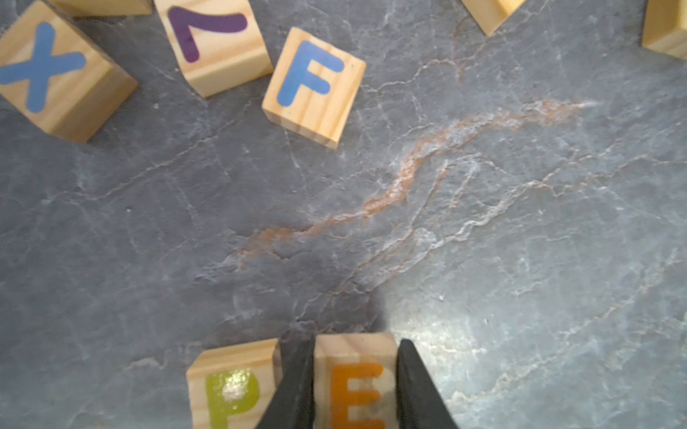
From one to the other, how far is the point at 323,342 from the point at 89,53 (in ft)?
0.39

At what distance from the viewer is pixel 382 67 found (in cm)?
10.9

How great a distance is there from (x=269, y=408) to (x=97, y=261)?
9.0 centimetres

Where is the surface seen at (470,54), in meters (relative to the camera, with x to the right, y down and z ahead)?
(0.057, -0.067, 0.112)

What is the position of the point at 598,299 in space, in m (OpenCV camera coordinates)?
(0.124, 0.039, 0.120)

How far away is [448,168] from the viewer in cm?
11.2

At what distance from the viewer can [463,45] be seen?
112 millimetres

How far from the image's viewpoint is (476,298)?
0.11 m

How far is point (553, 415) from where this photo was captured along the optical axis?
120 mm

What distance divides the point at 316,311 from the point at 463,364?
0.07 meters

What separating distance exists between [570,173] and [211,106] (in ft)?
0.53

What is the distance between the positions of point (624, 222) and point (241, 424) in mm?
187

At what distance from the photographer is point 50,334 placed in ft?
0.33

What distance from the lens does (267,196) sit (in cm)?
10.5

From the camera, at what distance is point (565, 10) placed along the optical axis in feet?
0.38

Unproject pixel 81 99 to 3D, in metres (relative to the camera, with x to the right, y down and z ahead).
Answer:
(-0.088, -0.036, 0.086)

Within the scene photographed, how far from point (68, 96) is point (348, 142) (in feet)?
0.32

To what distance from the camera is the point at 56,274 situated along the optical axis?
99mm
